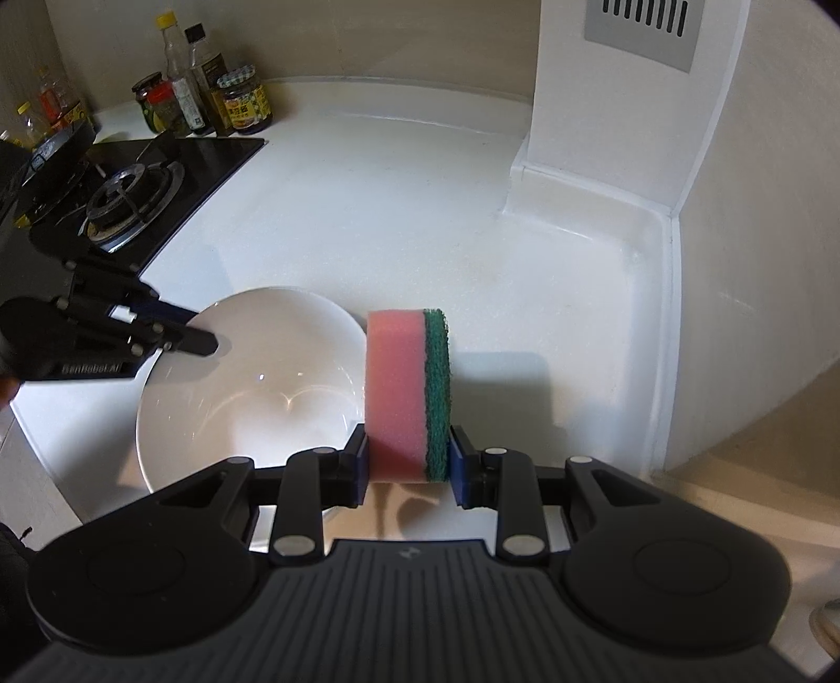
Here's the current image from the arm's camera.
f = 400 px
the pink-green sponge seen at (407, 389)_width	3.0 centimetres
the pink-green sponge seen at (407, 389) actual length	6.3 centimetres
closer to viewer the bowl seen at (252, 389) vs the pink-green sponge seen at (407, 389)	the pink-green sponge
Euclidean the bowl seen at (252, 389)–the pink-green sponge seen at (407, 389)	16.5 centimetres
